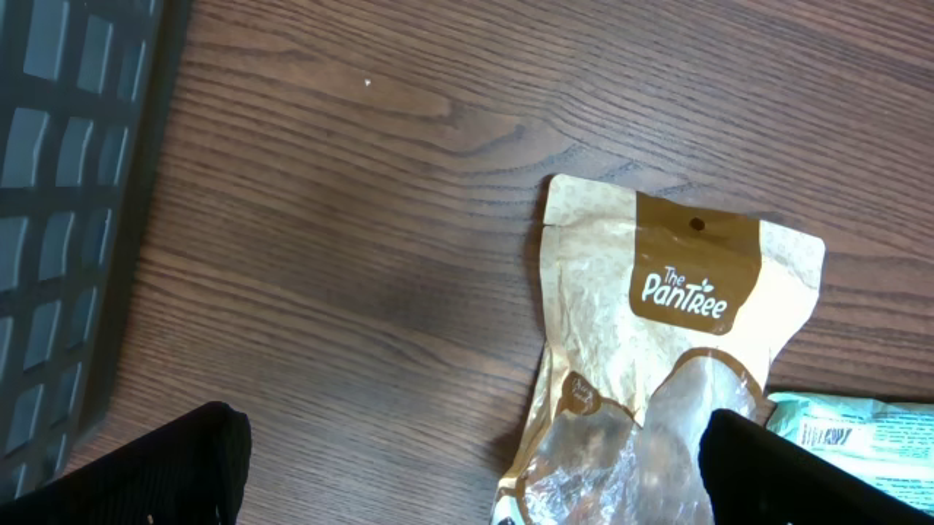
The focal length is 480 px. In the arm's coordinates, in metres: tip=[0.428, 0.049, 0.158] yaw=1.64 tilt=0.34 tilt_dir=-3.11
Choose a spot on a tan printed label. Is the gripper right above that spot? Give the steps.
Tan printed label: at (698, 255)
Going straight down, the gripper lands at: (463, 291)
Offset right in the image: about 0.114 m
Offset up in the image: about 0.022 m
Image right, in the arm's axes = (cos(yaw), sin(yaw)) = (cos(1.64), sin(1.64)) = (-0.069, 0.998)
Image up, in the arm's axes = (-sin(yaw), cos(yaw)) = (-0.998, -0.069)
Move = offset right * image right + offset up * image up = 0.114 * (-0.069, 0.998) + 0.022 * (-0.998, -0.069) = (-0.030, 0.112) m
New position = tip + move = (0.428, 0.049) + (-0.030, 0.112) = (0.398, 0.161) m
Length of the move = sqrt((-0.030)^2 + 0.112^2) = 0.116 m
Lined up (within 0.02 m)? 0.116 >= 0.02, so no
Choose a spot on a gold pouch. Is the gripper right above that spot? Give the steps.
Gold pouch: at (679, 283)
Going straight down, the gripper lands at: (463, 291)
Offset right in the image: about 0.104 m
Offset up in the image: about 0.009 m
Image right, in the arm's axes = (cos(yaw), sin(yaw)) = (cos(1.64), sin(1.64)) = (-0.069, 0.998)
Image up, in the arm's axes = (-sin(yaw), cos(yaw)) = (-0.998, -0.069)
Move = offset right * image right + offset up * image up = 0.104 * (-0.069, 0.998) + 0.009 * (-0.998, -0.069) = (-0.016, 0.103) m
New position = tip + move = (0.428, 0.049) + (-0.016, 0.103) = (0.412, 0.152) m
Length of the move = sqrt((-0.016)^2 + 0.103^2) = 0.104 m
Lined up (within 0.02 m)? 0.104 >= 0.02, so no
